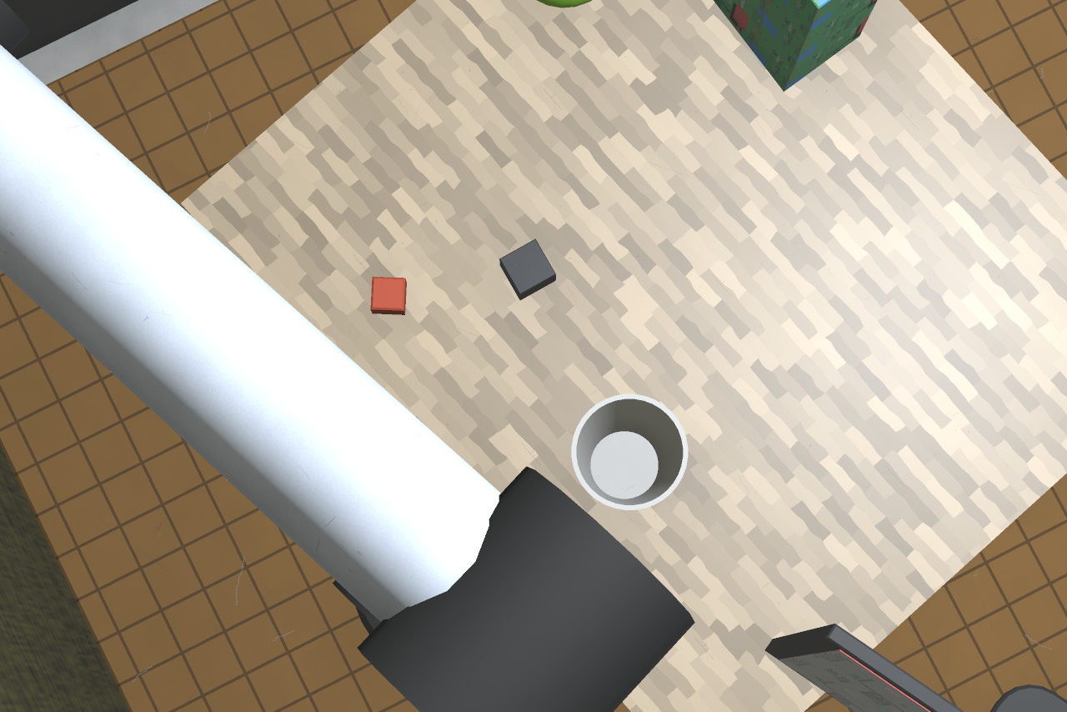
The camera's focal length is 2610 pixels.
What's the distance from my viewpoint to the cube near (528, 269)? Use metres. 1.64 m
Which is the more faraway one, the point at (490, 531) or the cup near (629, 452)? The cup near (629, 452)
Need the closer of the point at (641, 354) and the point at (169, 13) to the camera. The point at (641, 354)
How far is the point at (654, 502) from where the picture was taken? Use metres. 1.56 m
